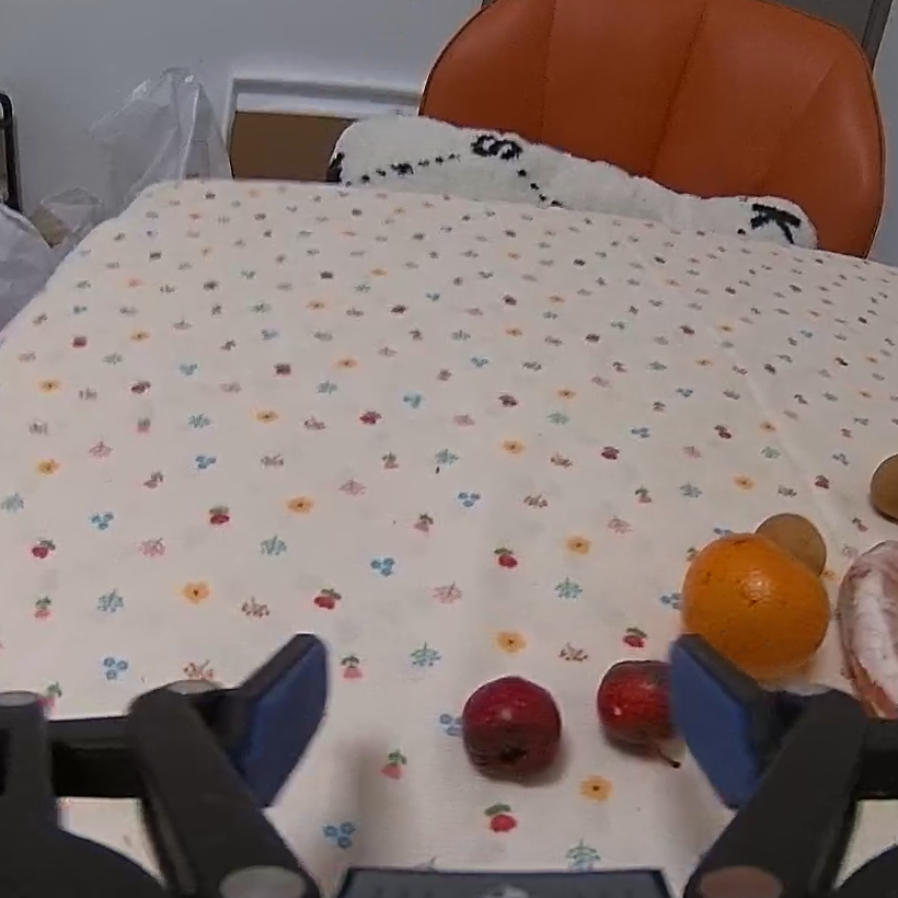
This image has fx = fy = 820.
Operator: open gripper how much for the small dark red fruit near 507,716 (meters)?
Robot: Approximately 0.023 m
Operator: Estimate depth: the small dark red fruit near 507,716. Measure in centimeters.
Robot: Approximately 18.0 cm
